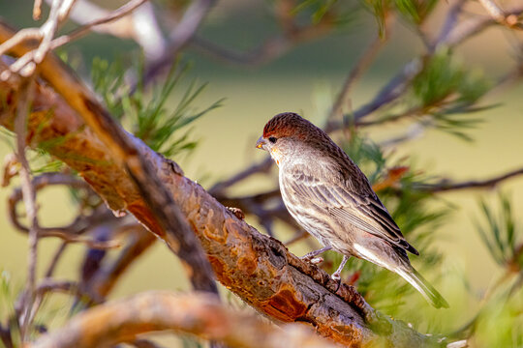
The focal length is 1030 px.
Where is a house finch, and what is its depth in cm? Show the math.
Pixel: (337, 201)
Edge pixels: (269, 122), (434, 305)
Size in pixels = sqrt((434 - 269)^2 + (305 - 122)^2) = 246 px
Real size ≈ 13.0 cm
Distance = focal length * real size / size in pixels = 1030 * 13.0 / 246 = 54.4 cm
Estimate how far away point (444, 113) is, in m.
0.55
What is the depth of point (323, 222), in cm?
53.9
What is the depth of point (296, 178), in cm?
56.0
